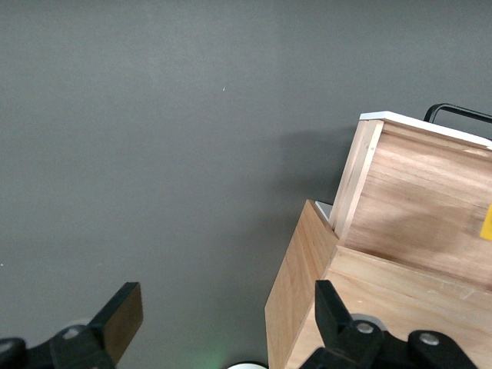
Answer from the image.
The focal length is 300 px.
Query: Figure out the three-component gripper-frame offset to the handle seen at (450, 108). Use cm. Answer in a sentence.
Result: Measured from the fingertips in the gripper frame, the handle seen at (450, 108) lies 28 cm to the right, 15 cm up and 24 cm forward.
